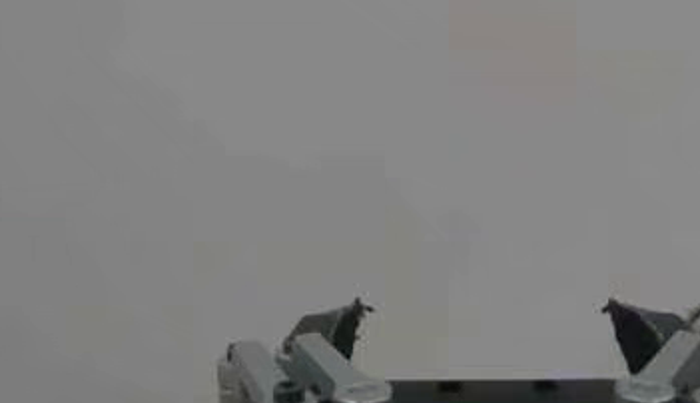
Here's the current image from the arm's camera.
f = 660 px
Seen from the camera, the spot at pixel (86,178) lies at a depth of 0.680 m.
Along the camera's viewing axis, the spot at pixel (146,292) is 0.687 m out.
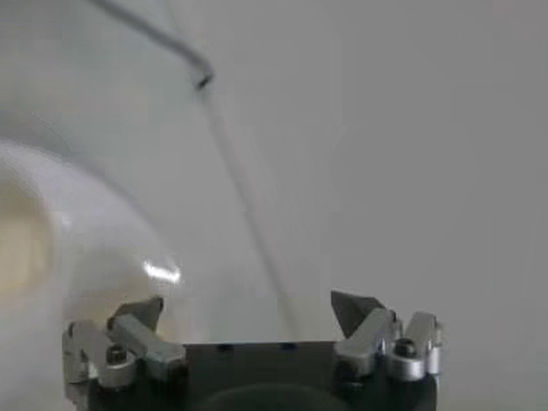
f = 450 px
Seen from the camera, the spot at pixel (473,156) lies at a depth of 0.412 m.
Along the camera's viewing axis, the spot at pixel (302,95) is 0.492 m out.
